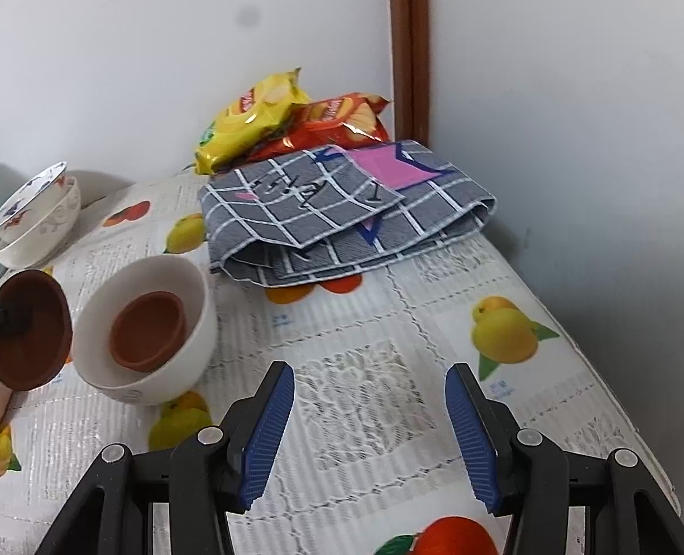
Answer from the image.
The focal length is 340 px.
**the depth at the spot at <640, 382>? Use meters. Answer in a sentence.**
Seen from the camera, the spot at <640, 382> lies at a depth of 0.256 m.

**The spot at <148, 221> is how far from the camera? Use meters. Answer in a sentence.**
The camera is separated from the spot at <148, 221> by 0.405 m.

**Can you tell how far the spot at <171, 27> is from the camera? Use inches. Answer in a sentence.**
From the lens, the spot at <171, 27> is about 15.2 in away.

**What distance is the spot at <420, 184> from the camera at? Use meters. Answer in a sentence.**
The camera sees the spot at <420, 184> at a depth of 0.327 m.

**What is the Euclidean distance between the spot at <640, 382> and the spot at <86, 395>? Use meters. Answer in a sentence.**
distance from the spot at <640, 382> to the spot at <86, 395> is roughly 0.550 m

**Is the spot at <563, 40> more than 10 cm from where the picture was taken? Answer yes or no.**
yes

